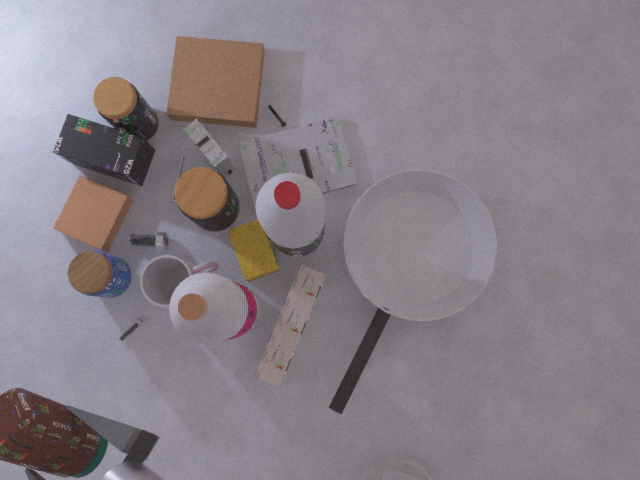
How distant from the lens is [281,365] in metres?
0.93

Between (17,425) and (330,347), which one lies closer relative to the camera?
(17,425)

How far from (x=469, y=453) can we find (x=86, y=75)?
0.89 m

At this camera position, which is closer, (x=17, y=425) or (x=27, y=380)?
(x=17, y=425)

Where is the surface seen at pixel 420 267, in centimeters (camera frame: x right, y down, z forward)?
(16.3, 4.5, 97.9)

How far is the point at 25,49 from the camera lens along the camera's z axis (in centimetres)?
103.3

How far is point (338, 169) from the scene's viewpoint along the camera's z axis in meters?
0.99

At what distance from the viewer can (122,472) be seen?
58.2cm

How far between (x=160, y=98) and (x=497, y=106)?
22.43 inches

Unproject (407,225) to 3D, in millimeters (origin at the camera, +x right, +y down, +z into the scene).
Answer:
(143, -24, 988)

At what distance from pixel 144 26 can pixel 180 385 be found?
0.61 m

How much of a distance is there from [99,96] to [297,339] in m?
0.47

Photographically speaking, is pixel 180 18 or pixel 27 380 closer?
pixel 27 380

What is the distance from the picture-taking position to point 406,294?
97.4 centimetres

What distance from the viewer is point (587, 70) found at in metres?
1.03

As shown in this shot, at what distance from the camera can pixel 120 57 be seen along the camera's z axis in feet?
3.38

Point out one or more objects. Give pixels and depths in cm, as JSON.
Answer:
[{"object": "box", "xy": [209, 148], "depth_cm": 92.3}, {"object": "bottle", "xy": [212, 309], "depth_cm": 69.6}]

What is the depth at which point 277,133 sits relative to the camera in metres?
1.00
